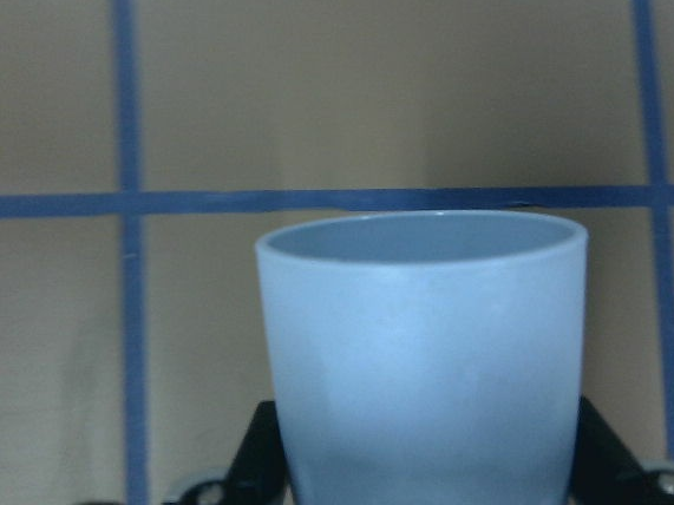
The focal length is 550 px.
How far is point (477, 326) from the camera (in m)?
0.113
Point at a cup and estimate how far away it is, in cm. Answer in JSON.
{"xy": [421, 352], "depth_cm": 11.2}
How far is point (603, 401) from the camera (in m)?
0.249
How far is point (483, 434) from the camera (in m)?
0.117
